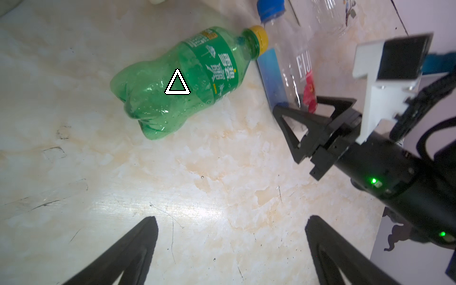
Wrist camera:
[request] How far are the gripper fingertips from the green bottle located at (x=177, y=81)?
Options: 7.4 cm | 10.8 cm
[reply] 10.8 cm
